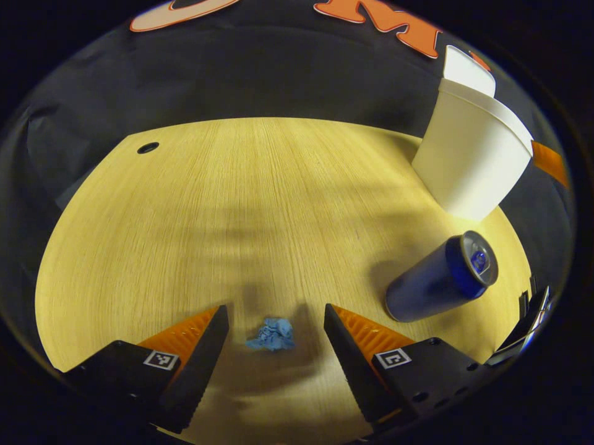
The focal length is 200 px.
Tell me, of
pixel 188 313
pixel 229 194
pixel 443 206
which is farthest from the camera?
pixel 443 206

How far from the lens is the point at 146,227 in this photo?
0.193 m

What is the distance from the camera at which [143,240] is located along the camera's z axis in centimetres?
18.1

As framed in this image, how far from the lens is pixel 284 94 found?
1.212ft

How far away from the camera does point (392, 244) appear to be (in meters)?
0.234

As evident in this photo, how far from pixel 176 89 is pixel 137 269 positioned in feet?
1.357

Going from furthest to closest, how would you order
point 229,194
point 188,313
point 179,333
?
point 229,194
point 188,313
point 179,333

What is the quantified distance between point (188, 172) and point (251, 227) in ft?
0.506

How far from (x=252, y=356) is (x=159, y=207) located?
227 mm

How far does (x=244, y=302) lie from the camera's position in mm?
162

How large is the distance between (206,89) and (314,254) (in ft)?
1.413

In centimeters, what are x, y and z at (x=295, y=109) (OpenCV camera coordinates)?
(0.5, -31.4, 41.0)

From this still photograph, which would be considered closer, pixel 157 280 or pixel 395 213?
pixel 157 280

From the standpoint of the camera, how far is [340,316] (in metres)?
0.124

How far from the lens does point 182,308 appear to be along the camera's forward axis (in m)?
0.145

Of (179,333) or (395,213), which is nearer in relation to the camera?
(179,333)

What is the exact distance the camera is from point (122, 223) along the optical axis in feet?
0.615

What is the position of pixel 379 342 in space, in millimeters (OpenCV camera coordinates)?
(50, 77, 87)

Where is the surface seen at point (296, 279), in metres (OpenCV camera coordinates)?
(0.000, 0.063, 0.186)

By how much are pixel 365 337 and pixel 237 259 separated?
0.145 metres

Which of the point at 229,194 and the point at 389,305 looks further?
the point at 229,194

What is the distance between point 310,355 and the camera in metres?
0.138

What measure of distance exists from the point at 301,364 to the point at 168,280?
0.517 feet
